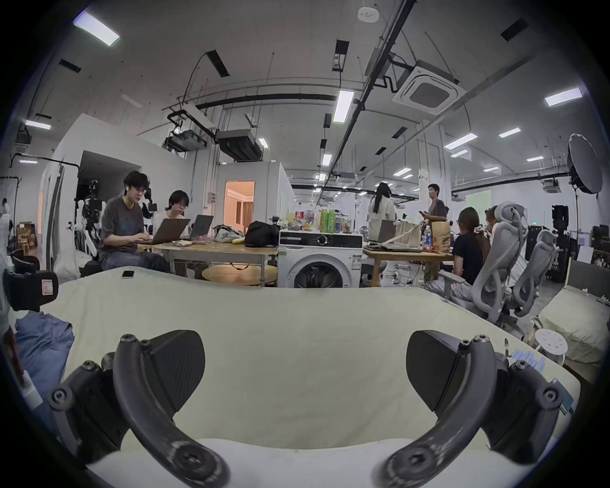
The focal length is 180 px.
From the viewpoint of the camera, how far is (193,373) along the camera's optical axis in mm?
68

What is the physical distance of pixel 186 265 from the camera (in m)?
1.408

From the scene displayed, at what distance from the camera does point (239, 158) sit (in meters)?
5.486

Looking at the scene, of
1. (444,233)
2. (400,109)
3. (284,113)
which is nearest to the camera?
(444,233)

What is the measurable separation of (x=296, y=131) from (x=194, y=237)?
23.384ft

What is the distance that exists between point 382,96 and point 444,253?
560.4cm

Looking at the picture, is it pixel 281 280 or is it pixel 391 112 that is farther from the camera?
pixel 391 112

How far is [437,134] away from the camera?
4.739m

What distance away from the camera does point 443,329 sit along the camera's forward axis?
449mm

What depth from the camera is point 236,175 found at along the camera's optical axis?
5816 mm

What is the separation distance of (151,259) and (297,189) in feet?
24.181

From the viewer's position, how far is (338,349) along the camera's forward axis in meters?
0.417

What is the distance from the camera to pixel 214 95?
12.543ft

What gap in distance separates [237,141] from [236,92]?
1.749 meters

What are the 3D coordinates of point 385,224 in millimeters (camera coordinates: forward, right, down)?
(1546, 735, -181)

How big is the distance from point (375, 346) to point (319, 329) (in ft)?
0.592

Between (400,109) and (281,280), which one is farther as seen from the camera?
(400,109)

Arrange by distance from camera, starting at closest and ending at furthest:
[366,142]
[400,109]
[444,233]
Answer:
[444,233]
[400,109]
[366,142]

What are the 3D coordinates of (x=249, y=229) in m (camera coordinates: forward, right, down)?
(1.193, -0.378, -0.098)

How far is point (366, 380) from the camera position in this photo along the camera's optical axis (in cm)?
29.6

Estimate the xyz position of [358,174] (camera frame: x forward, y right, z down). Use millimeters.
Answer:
(8237, 2655, -3413)

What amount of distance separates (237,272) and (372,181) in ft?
27.179

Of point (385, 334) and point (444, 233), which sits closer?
point (385, 334)
